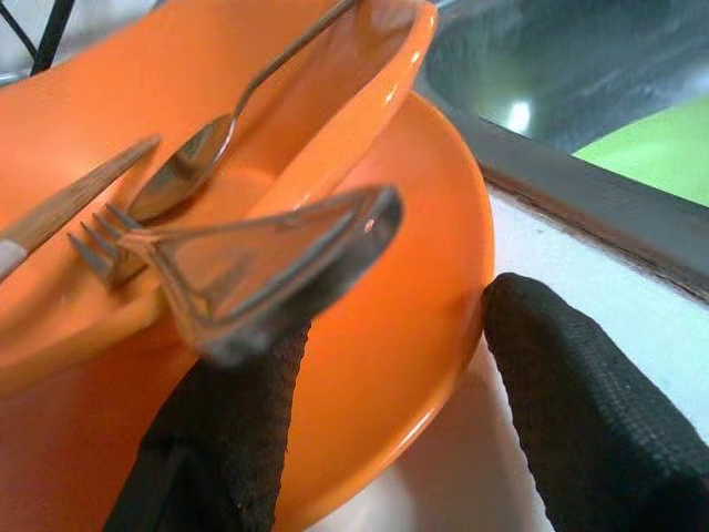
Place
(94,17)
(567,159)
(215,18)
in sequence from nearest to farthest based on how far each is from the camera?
(567,159)
(215,18)
(94,17)

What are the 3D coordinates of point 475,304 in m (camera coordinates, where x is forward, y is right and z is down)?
(0.104, 0.028, 0.009)

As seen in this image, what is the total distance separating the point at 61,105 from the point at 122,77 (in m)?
0.027

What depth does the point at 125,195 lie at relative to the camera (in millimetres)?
182

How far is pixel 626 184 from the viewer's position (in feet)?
0.466

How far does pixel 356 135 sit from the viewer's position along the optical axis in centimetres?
7.8

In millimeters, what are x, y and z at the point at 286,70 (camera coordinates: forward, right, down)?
(160, -26, -70)

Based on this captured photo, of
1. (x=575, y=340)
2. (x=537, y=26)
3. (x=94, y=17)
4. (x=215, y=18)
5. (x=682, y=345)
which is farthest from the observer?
(x=537, y=26)

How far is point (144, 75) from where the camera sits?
0.189 metres

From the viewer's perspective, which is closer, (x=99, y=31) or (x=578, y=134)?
(x=99, y=31)

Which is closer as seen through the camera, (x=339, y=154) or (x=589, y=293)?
(x=339, y=154)

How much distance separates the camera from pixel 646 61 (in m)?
0.413

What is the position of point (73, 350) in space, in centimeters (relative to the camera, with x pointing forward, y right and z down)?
(6.8, -4.4, 1.3)

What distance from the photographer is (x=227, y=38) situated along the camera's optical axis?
0.181 metres

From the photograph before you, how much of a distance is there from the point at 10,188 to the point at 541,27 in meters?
0.345

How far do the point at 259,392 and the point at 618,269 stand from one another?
0.102 m

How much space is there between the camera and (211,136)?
17.5cm

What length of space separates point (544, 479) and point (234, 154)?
15.5 cm

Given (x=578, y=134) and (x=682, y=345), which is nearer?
(x=682, y=345)

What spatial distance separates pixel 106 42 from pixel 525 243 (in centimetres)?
18.9

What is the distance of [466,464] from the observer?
0.313 feet

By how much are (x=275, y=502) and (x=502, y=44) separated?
0.325m

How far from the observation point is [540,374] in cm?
7.4
